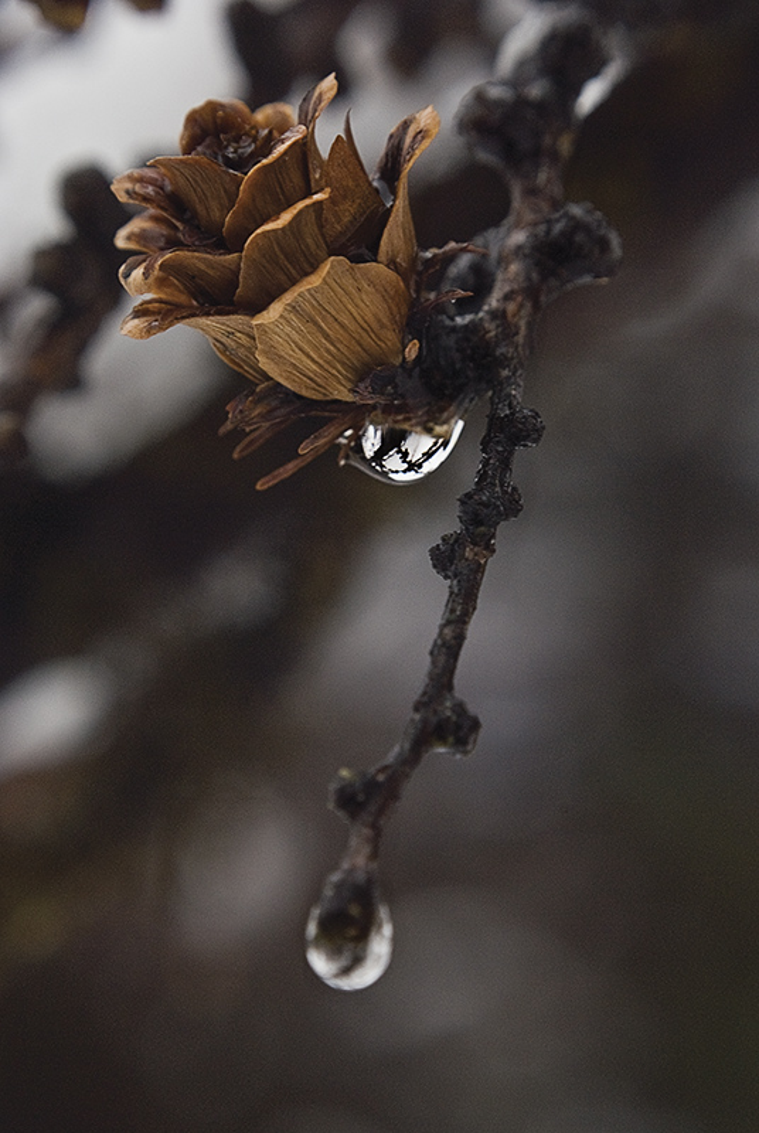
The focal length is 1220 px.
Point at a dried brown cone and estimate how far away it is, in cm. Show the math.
Position in the image: (281, 262)
Opposite edges: (218, 101), (349, 435)
Span in pixels = √((349 − 218)² + (435 − 101)²) = 359 px
Actual span ≈ 1.7 cm
Distance from the camera = focal length × actual span ÷ span in pixels = 1220 × 1.7 ÷ 359 = 5.8 cm
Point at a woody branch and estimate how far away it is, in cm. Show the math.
Position in the image: (493, 366)
Opposite edges: (366, 890), (578, 12)
Span in pixels = √((578 − 366)² + (890 − 12)²) = 903 px
Actual span ≈ 4.9 cm
Distance from the camera = focal length × actual span ÷ span in pixels = 1220 × 4.9 ÷ 903 = 6.6 cm
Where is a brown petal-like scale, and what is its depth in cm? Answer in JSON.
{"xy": [333, 329], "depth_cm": 5.9}
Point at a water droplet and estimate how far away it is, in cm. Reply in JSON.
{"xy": [401, 452], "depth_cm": 6.4}
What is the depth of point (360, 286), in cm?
5.8
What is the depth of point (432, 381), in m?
0.063
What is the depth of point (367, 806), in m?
0.057
